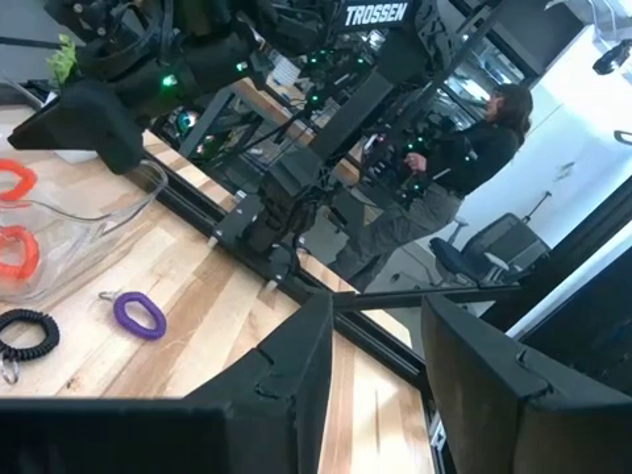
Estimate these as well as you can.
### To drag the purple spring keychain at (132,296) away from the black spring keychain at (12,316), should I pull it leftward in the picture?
No.

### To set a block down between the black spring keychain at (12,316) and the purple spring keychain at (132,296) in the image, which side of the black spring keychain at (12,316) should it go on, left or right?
Right.

